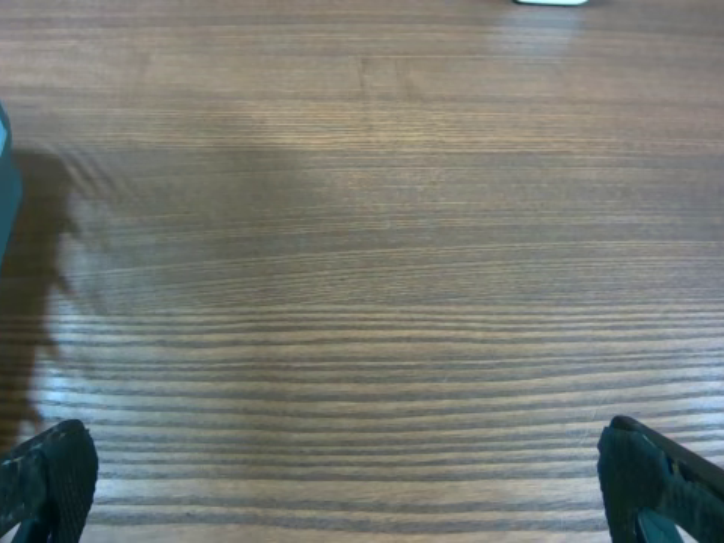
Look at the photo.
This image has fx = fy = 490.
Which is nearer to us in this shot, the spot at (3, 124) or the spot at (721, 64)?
spot at (3, 124)
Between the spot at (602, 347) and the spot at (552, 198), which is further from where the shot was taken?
spot at (552, 198)
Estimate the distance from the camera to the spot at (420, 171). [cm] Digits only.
33.9
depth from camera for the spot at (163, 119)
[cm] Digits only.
33.6
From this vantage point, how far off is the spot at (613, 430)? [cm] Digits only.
9.1
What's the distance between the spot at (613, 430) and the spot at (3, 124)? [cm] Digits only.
31.0
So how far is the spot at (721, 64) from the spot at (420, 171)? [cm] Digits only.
32.9
